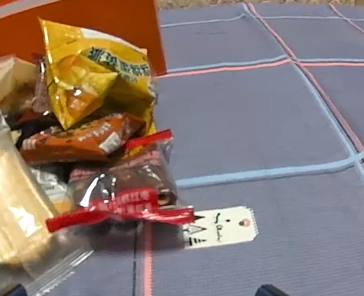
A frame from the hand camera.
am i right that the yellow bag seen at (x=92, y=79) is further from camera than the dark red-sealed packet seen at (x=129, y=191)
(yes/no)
yes
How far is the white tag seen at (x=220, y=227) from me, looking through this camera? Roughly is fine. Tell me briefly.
The white tag seen at (x=220, y=227) sits about 8 inches away.
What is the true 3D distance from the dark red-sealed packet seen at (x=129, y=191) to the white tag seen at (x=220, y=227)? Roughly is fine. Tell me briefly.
Straight line: 2 inches.
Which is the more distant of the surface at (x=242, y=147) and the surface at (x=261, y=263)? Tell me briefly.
The surface at (x=242, y=147) is further away.
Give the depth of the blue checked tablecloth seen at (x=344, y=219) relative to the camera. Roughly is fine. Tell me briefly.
That's 8 inches.
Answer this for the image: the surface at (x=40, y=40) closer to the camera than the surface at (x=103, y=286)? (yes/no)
no
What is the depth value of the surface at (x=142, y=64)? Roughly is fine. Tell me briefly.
It's roughly 11 inches from the lens.
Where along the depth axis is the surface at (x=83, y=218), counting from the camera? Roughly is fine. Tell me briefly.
Approximately 7 inches.
